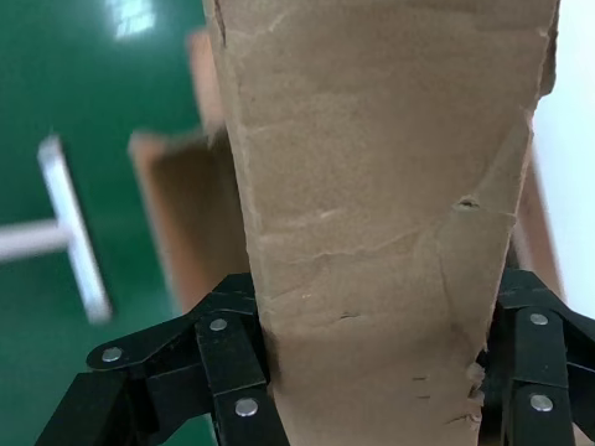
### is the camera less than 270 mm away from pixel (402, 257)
Yes.

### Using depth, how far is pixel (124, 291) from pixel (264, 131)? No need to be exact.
523 mm.

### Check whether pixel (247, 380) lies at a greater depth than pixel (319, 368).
No.

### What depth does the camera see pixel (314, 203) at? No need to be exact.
104 mm.

